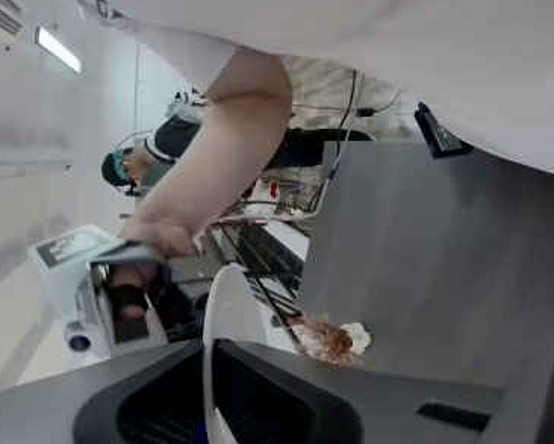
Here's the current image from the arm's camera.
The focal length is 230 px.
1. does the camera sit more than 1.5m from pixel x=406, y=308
No
